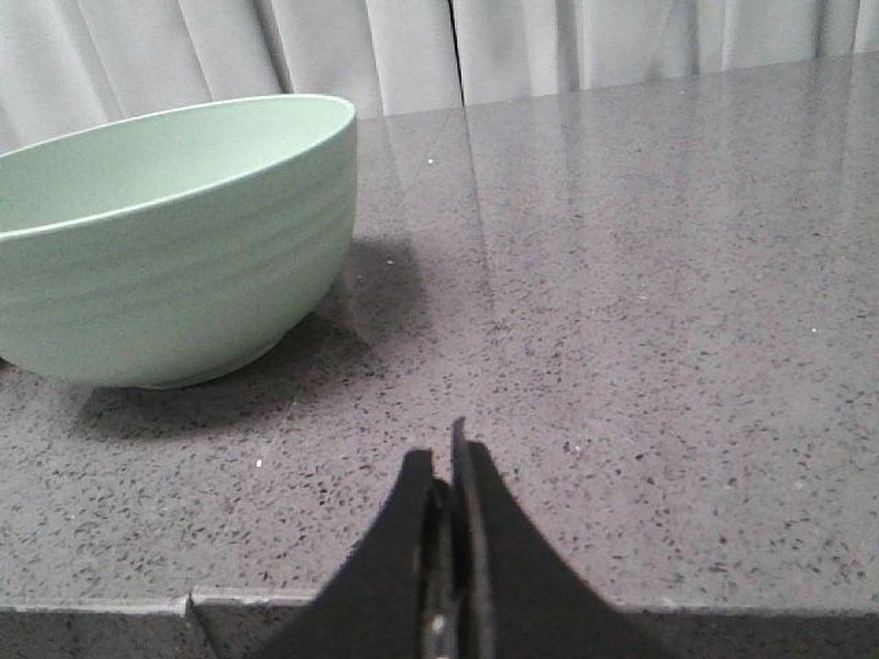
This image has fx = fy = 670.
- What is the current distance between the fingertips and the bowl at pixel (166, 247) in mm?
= 153
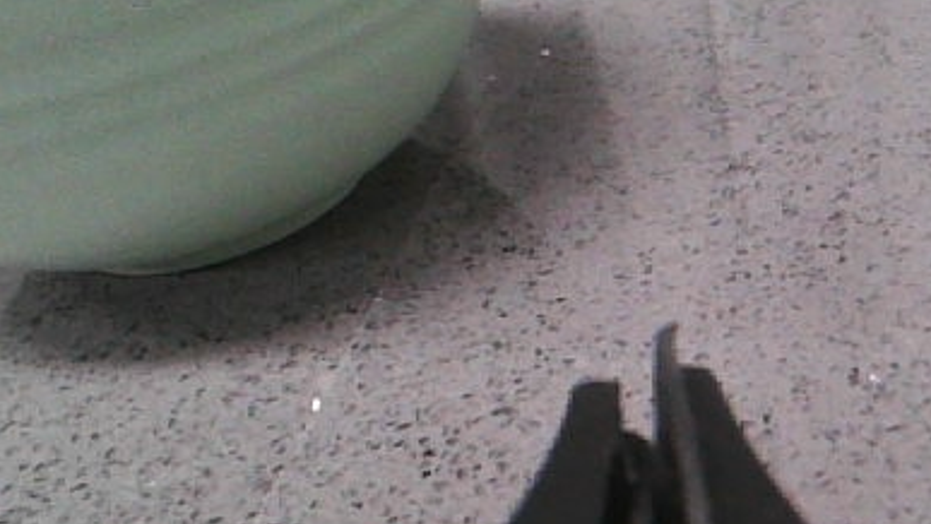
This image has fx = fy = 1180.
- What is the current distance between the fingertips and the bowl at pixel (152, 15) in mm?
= 153
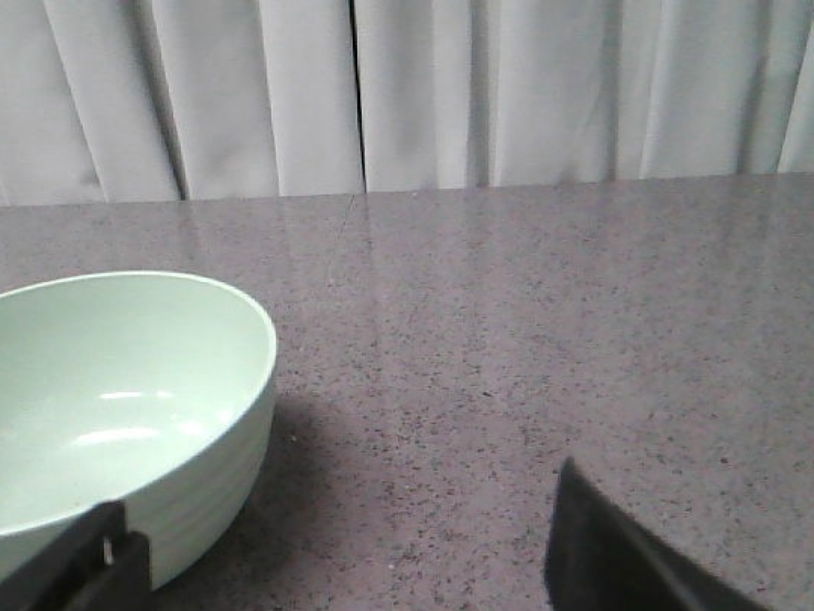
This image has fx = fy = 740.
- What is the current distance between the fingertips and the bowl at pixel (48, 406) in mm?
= 332
